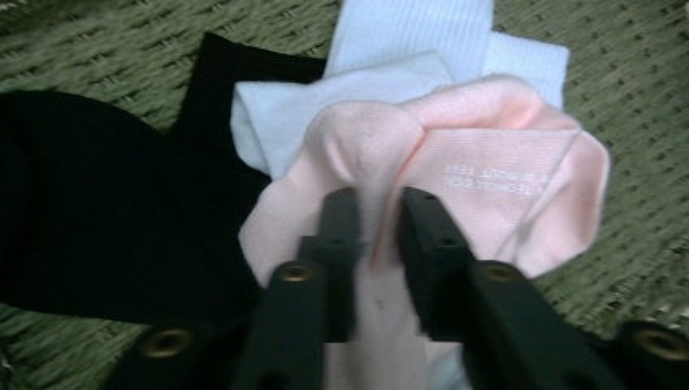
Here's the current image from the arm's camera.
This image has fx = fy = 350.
<question>how far is the spot at (631,60) from the spot at (13,268) in real life
In cm, please. Answer in JSON.</question>
<answer>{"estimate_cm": 30.8}</answer>
<question>Need depth of the spot at (28,350) from the camera. In cm, please. Answer in JSON.</question>
<answer>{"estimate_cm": 13.1}</answer>
<question>what is distance of the spot at (442,150) to the camera
In cm, please. Answer in JSON.</question>
<answer>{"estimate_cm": 10.3}</answer>
<question>Tell me the distance between the spot at (442,150) and the spot at (392,135). In cm, please. Answer in JSON.</question>
<answer>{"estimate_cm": 1.6}</answer>
<question>Now determine: the spot at (631,60) or the spot at (13,268), which is farther from the camera? Answer in JSON.</question>
<answer>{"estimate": "spot at (631,60)"}</answer>
<question>how far is the spot at (28,350) from the spot at (673,225) in real life
In cm, please. Answer in JSON.</question>
<answer>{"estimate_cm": 31.2}</answer>
<question>Estimate how far from the lens the spot at (673,225) is. In cm, please. Answer in JSON.</question>
<answer>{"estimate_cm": 19.6}</answer>
<question>the depth at the spot at (47,179) (cm)? Answer in JSON.</question>
<answer>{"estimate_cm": 12.6}</answer>
